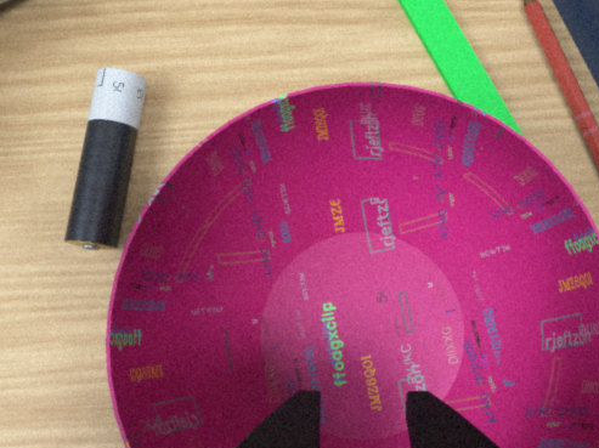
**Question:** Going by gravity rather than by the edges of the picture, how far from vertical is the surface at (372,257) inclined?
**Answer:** approx. 90°

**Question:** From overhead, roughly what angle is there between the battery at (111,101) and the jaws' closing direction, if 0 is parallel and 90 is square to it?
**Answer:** approx. 85°

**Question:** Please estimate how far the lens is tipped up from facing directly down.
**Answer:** approx. 11°

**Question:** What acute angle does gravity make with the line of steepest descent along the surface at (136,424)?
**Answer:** approx. 3°

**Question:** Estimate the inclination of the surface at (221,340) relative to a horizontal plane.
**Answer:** approx. 47°

